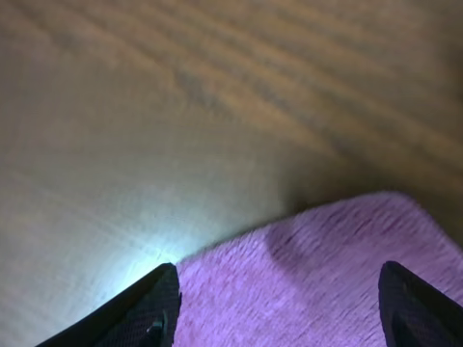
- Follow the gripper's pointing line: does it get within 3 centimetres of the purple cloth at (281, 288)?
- no
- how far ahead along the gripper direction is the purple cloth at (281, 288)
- The purple cloth at (281, 288): 4.4 centimetres.
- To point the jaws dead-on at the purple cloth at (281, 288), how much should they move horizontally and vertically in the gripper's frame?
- The gripper should go 0.3 centimetres right and 4.5 centimetres down.
